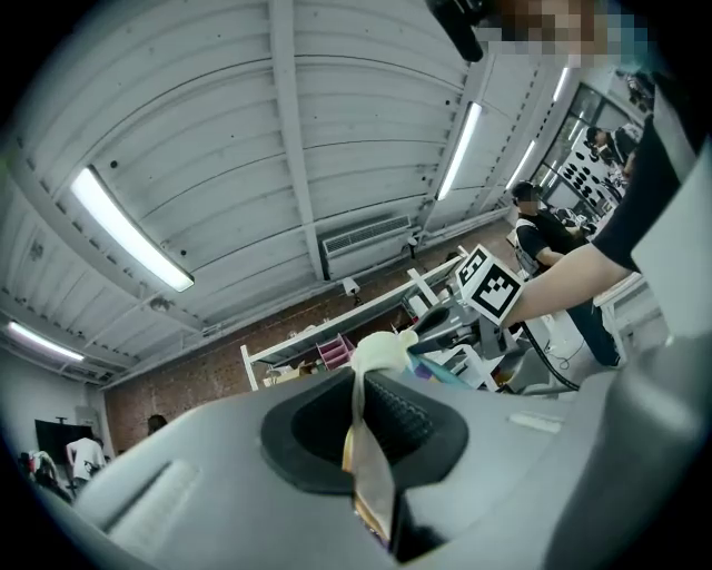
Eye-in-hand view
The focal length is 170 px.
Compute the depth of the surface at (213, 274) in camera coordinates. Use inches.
63.2 inches

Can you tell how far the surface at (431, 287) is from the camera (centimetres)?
254.2 centimetres

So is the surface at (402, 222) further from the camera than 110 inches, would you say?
No

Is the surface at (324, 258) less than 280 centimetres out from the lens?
Yes

